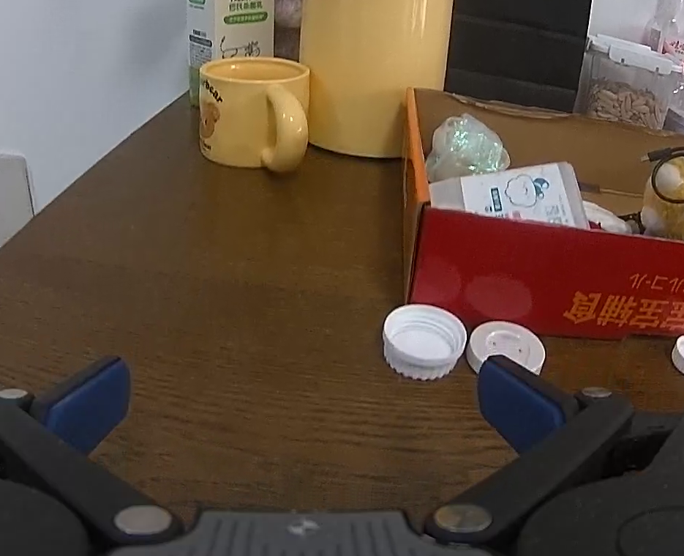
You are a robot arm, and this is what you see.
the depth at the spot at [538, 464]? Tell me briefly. Around 76 millimeters.
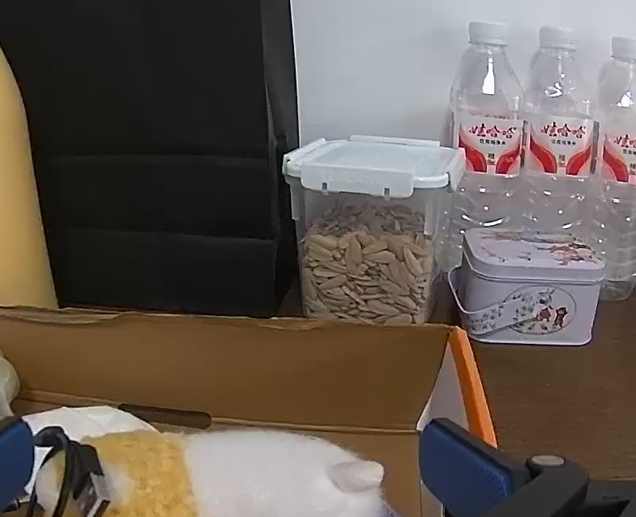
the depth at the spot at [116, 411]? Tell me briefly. Around 310 millimeters.
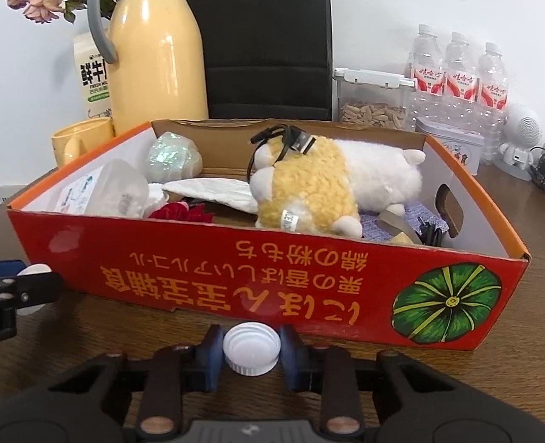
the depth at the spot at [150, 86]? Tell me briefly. Around 352 millimeters.
